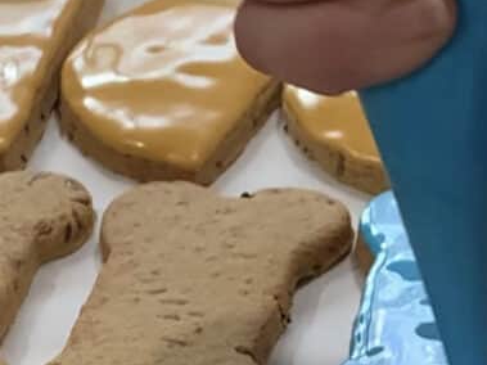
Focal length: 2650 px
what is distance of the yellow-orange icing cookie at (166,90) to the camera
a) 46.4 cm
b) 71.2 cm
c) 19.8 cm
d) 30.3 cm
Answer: b
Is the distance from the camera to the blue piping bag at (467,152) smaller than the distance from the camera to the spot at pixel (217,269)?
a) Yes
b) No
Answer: a
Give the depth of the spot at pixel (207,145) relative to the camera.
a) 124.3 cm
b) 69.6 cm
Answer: b
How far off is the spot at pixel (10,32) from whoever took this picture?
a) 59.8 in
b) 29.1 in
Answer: b
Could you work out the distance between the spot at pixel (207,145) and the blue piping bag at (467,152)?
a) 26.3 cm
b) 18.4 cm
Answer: b
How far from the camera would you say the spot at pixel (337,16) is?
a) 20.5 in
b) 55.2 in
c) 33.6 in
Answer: a
